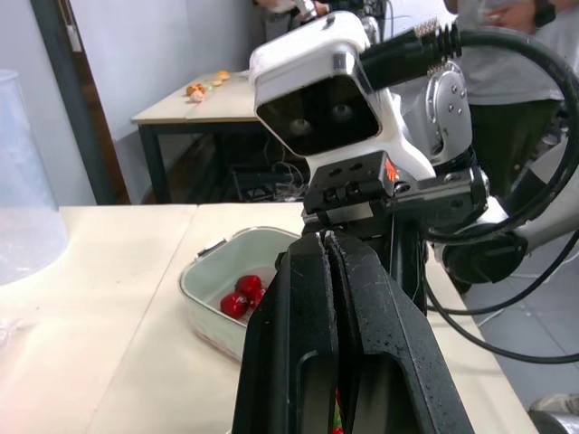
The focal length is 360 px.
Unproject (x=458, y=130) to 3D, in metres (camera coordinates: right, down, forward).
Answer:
(0.111, -0.058, 0.235)

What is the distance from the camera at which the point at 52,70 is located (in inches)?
37.79

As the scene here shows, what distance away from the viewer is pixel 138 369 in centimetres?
36.1

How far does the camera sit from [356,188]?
5.65 inches

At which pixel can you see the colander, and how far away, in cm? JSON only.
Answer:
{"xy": [201, 271], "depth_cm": 41.0}

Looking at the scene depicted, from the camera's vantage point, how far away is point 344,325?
0.063 m

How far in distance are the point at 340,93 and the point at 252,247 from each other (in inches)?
14.25

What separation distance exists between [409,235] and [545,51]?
7.8 centimetres

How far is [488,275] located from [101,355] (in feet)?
1.318

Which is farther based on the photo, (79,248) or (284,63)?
(79,248)

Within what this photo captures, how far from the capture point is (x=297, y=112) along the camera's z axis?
0.136m

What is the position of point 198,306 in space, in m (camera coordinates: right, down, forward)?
(-0.092, 0.089, 0.355)

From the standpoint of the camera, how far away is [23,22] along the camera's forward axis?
88.6 centimetres

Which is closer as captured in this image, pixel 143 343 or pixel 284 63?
pixel 284 63

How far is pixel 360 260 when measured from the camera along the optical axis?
76 mm

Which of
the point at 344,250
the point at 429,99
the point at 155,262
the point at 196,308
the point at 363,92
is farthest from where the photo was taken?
the point at 155,262

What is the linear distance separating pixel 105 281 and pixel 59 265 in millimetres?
103

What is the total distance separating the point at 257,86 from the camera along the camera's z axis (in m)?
0.134
